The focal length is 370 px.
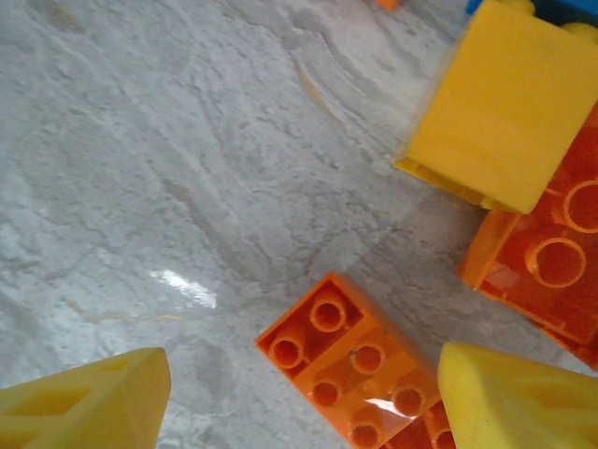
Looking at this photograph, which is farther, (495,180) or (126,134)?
(126,134)

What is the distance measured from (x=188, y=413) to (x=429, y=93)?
13.6 cm

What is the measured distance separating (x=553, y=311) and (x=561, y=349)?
3.0cm

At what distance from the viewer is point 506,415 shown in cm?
6.5

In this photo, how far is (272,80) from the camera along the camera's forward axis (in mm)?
118

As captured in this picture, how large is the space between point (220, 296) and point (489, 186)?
0.09 metres

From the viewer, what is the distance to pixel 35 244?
135 mm

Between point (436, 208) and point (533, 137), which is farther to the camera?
point (436, 208)

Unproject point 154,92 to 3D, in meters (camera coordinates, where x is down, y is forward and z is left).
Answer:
(-0.045, 0.123, 0.049)

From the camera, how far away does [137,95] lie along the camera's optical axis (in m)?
0.12

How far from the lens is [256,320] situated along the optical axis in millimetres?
126

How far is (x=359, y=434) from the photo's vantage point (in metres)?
0.10

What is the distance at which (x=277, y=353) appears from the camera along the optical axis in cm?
10.3

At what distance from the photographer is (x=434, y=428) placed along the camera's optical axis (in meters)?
0.10

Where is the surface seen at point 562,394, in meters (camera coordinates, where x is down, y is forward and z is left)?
(0.033, 0.070, -0.051)

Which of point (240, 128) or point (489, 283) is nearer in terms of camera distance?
point (489, 283)

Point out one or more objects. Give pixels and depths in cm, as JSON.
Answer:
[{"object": "orange brick", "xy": [360, 369], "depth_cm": 9.9}, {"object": "yellow brick", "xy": [505, 103], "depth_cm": 8.1}]

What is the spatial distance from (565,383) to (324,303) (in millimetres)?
57
